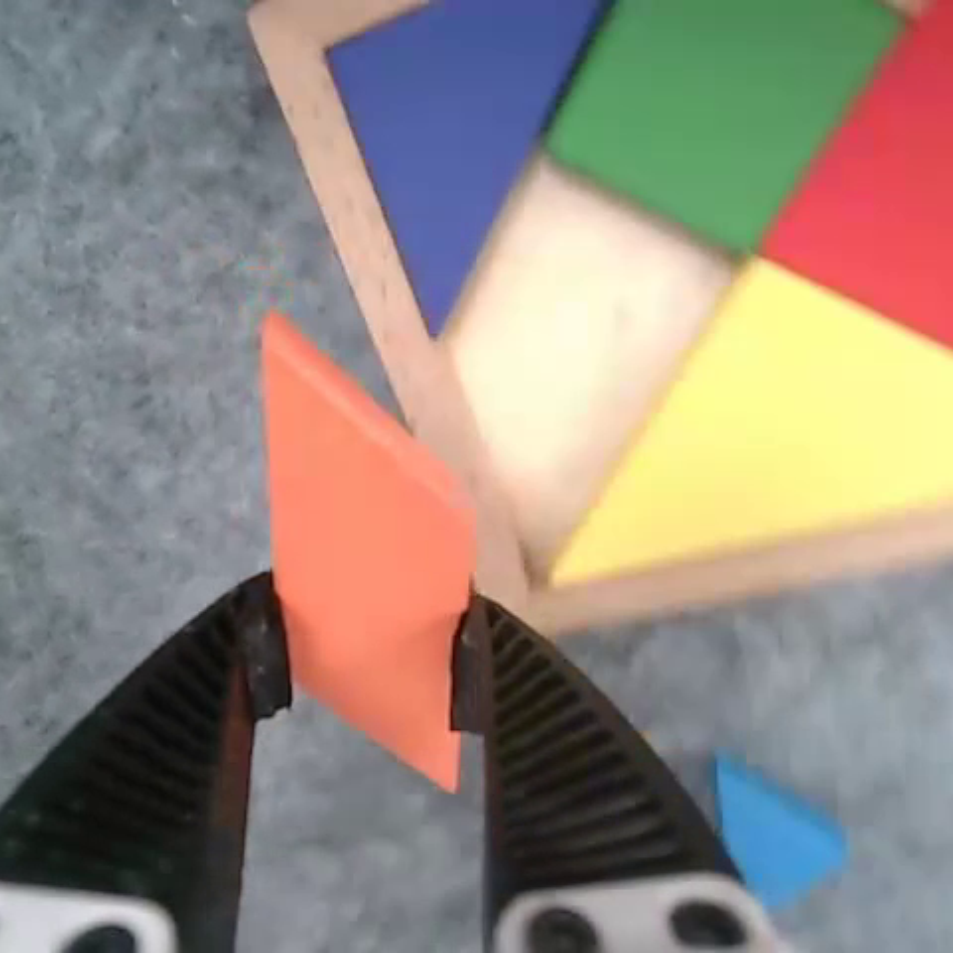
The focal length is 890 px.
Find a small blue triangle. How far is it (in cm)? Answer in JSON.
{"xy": [775, 836], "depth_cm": 19.4}
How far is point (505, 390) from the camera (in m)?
0.163
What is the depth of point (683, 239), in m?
0.150
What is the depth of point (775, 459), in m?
0.158
